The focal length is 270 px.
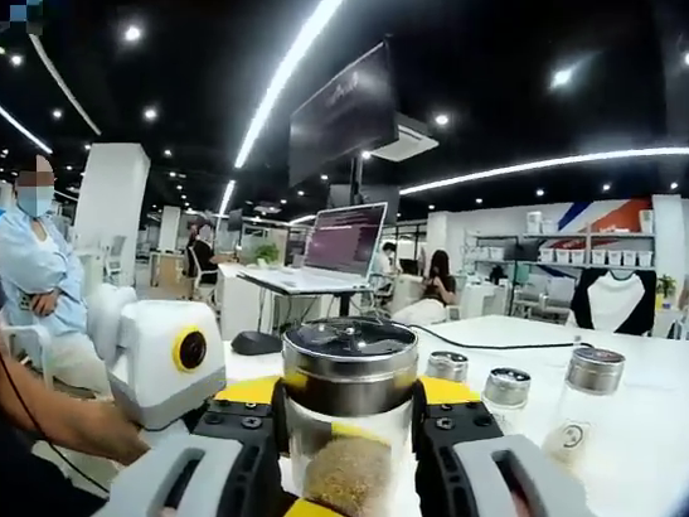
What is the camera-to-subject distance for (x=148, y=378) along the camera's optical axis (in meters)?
0.091

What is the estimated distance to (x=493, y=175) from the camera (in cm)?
427.1

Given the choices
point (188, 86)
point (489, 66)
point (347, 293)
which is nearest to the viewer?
point (347, 293)

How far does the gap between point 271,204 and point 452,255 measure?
4146mm

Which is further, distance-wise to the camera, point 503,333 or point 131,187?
point 131,187

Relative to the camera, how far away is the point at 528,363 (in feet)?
1.377

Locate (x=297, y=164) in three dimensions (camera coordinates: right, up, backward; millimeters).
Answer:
(-183, 368, -987)

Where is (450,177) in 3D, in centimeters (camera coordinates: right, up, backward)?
(182.6, 141.2, -420.0)

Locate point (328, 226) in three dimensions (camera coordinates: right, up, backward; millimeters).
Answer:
(-57, 112, -919)

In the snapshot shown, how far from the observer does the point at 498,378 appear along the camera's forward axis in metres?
0.189

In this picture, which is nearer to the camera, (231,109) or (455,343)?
(455,343)

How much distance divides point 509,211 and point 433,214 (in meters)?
1.678

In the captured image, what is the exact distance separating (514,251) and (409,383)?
3.901 meters

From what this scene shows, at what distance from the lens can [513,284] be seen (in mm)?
3097

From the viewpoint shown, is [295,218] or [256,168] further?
[295,218]

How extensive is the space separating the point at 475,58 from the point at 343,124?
2.156 metres

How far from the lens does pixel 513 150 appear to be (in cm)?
319.1

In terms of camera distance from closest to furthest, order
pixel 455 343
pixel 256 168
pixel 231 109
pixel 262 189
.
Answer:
pixel 455 343, pixel 231 109, pixel 256 168, pixel 262 189

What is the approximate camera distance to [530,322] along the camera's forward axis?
858 mm

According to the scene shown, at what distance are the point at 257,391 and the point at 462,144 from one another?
4.138 meters

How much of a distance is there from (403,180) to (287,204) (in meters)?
2.575

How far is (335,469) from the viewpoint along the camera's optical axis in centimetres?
7.7

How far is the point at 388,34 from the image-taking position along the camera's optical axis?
1.695 meters
